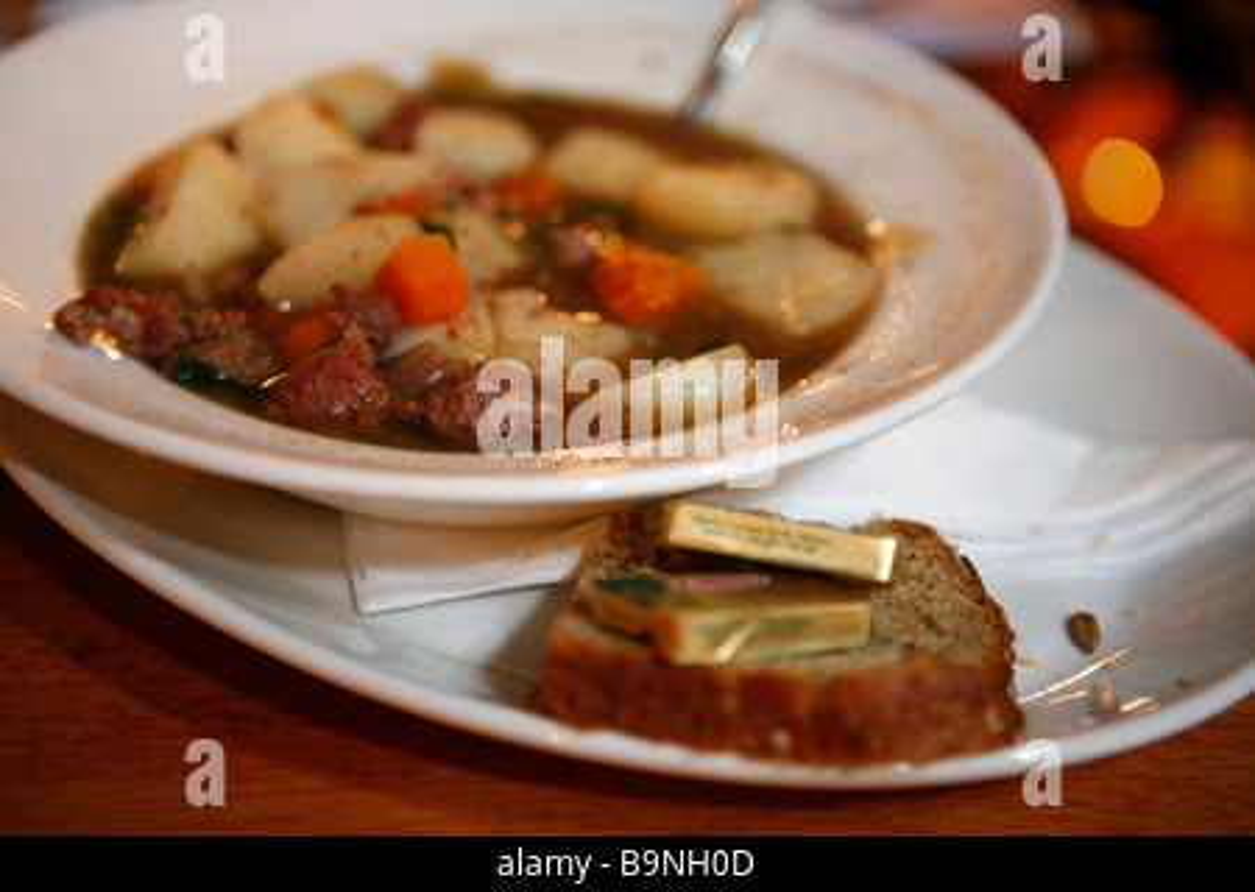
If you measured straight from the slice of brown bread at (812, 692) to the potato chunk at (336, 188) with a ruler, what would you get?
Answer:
212 millimetres.
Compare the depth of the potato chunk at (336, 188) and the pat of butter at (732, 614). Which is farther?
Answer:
The potato chunk.
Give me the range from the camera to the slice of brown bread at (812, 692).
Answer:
317 millimetres.
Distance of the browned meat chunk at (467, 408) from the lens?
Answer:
378 millimetres.
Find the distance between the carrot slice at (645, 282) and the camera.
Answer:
446 millimetres.
